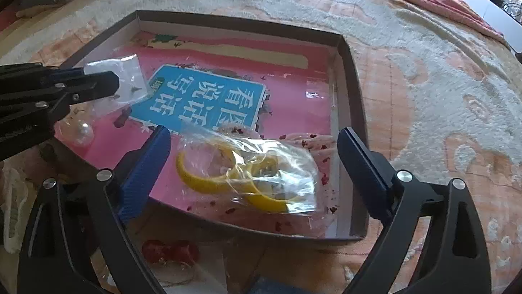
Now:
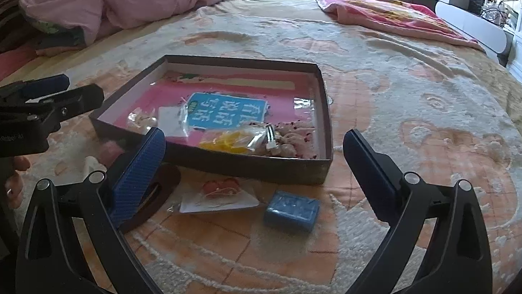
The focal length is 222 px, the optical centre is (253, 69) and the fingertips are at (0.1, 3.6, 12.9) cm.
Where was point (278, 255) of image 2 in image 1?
out of view
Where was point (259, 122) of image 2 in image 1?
[248, 128]
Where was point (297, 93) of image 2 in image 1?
[311, 75]
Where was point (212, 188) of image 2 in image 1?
[155, 256]
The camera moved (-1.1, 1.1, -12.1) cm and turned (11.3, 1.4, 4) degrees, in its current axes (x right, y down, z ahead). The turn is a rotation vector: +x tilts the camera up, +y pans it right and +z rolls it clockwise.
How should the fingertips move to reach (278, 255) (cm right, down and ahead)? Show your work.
Same point in image 1: out of view, so can't triangulate
Estimated depth ≈ 12.9 cm
Right of the camera ≈ 2.0 cm
Down from the camera ≈ 14.8 cm
From the fingertips = (right, down, depth) - fingertips = (2.0, 14.8, 12.9) - (0.1, 3.6, 12.9) = (1.9, 11.2, 0.0) cm
Would the fingertips close on that exact spot? no
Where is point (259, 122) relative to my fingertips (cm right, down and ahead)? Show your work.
Same point in image 1: (248, 128)
Lens distortion: small
Corrected for the turn = (248, 128) rotated by (-11.3, -1.4, -4) degrees = (248, 179)
Disparity in y = 179 - 122 = 57 px
Pixels from centre = 179 - 69 = 110 px
Depth = (focal length · move down - pixels from centre · move ahead) / disparity = (222 · 1.1 - 110 · (-12.1)) / 57 = (244.2 - (-1331)) / 57 = 1575.2 / 57 = 27.6 cm
Right of the camera = (x - centre x) · depth / focal length = (259 - 253) · 27.6 / 222 = 0.7 cm
Down from the camera = (y - centre y) · depth / focal length = (122 - 69) · 27.6 / 222 = 6.6 cm
From the fingertips = (right, down, depth) - fingertips = (0.7, 6.6, 27.6) - (0.1, 3.6, 12.9) = (0.6, 3.0, 14.7) cm
Would the fingertips close on that exact spot? no
